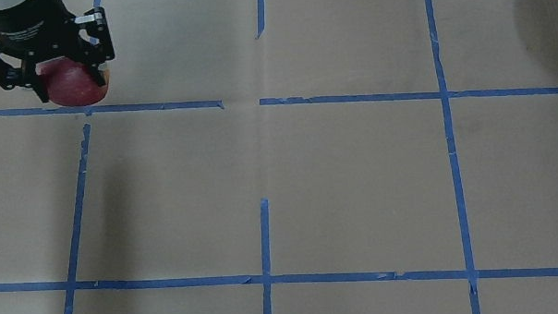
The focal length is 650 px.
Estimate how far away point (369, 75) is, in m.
0.894
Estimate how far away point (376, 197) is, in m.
0.823
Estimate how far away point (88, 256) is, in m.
0.810
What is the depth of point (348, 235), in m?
0.804
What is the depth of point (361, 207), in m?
0.814
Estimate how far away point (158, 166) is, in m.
0.855
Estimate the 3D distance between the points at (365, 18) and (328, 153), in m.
0.216
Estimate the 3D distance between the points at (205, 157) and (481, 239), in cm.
36.3
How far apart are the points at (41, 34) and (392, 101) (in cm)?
47.1
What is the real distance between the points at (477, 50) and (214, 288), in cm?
48.2
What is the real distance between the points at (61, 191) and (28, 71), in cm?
22.3
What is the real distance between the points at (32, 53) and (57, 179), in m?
0.252
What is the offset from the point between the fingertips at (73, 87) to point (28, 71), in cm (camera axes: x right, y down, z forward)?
-2.9, -1.4, -7.0
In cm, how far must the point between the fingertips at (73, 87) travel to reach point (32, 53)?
10.1
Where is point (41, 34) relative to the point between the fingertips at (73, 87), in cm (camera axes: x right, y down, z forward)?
0.5, -4.5, -13.3
